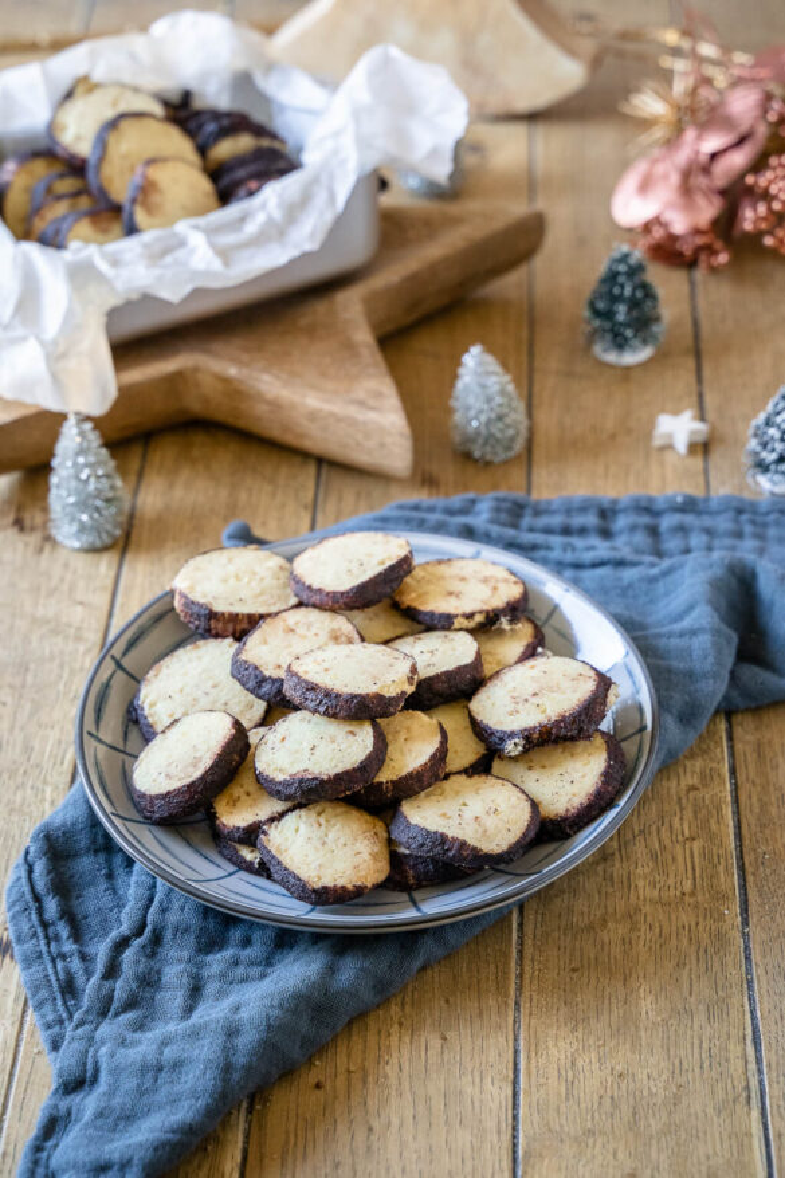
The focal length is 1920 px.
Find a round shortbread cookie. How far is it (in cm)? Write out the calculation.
Location: (467, 821)
Endpoints: (391, 824), (538, 819)
Size in the image = √((538 − 391)² + (824 − 819)²) = 147 px
Real size ≈ 4.8 cm
Distance from the camera = focal length × real size ÷ size in the image = 1920 × 4.8 ÷ 147 = 62.7 cm
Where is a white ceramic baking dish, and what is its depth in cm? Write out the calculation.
Location: (271, 283)
Endpoints: (113, 340), (376, 224)
Size in the image = √((376 − 113)² + (340 − 224)²) = 287 px
Real size ≈ 13.4 cm
Distance from the camera = focal length × real size ÷ size in the image = 1920 × 13.4 ÷ 287 = 89.6 cm
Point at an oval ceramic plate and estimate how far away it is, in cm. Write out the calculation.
Location: (379, 907)
Endpoints: (89, 794), (656, 726)
Size in the image = √((656 − 89)² + (794 − 726)²) = 571 px
Real size ≈ 19.7 cm
Distance from the camera = focal length × real size ÷ size in the image = 1920 × 19.7 ÷ 571 = 66.2 cm
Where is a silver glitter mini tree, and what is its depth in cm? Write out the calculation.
Location: (85, 489)
Endpoints: (75, 413), (91, 550)
Size in the image = √((91 − 75)² + (550 − 413)²) = 138 px
Real size ≈ 5.9 cm
Distance from the camera = focal length × real size ÷ size in the image = 1920 × 5.9 ÷ 138 = 82.1 cm
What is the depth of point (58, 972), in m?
0.64
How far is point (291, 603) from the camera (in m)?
0.70
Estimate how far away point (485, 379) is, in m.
0.86
